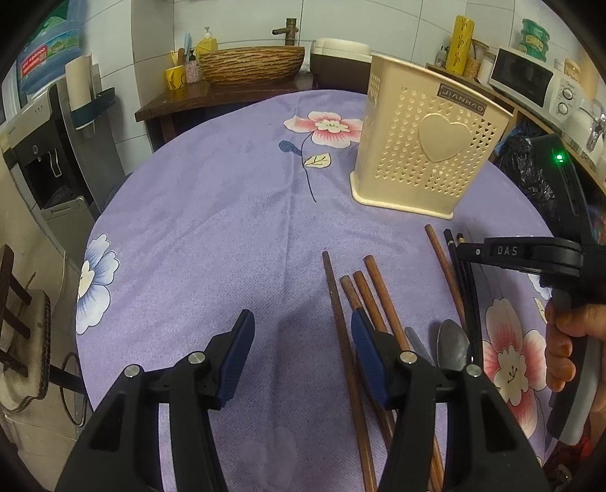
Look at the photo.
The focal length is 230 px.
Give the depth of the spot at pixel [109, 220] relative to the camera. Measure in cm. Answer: Depth: 20.0cm.
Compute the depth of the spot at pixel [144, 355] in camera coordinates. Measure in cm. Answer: Approximately 12.6cm.
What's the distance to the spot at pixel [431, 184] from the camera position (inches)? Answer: Roughly 8.2in.
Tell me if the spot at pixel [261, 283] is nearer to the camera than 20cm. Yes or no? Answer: Yes.
